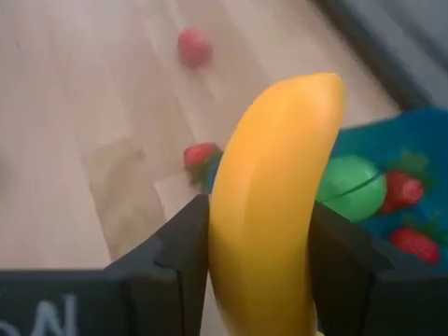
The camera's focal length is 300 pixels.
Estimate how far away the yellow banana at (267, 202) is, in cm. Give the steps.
Actual span ≈ 2.9 cm
Edges: (211, 195), (313, 208)
Apparent span = √((313 - 211)² + (208 - 195)²) = 103 px
Distance from the camera = focal length × actual span / apparent span = 300 × 2.9 / 103 = 8.4 cm
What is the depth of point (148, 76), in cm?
29.8
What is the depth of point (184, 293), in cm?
6.5
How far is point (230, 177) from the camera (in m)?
0.083
